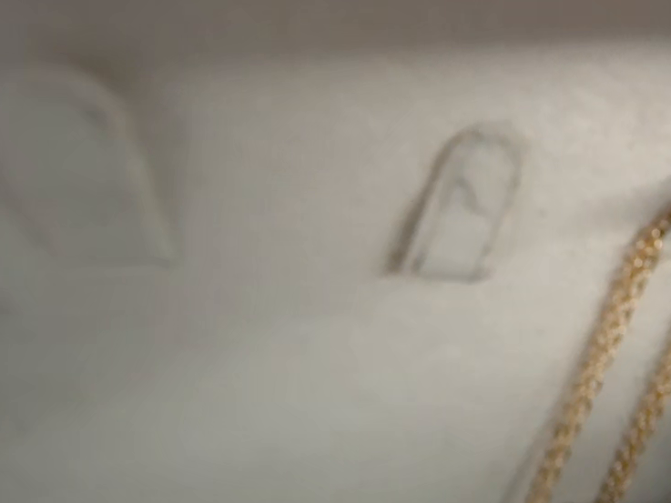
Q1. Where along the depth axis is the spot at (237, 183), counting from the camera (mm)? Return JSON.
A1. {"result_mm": 54}

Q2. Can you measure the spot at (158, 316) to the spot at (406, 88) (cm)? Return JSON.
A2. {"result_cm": 3.0}

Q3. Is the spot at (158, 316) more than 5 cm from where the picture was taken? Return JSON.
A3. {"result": true}

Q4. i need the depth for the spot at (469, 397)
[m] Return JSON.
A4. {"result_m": 0.072}

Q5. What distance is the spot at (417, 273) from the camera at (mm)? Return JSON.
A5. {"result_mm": 61}

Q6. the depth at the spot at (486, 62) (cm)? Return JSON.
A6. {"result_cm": 4.6}

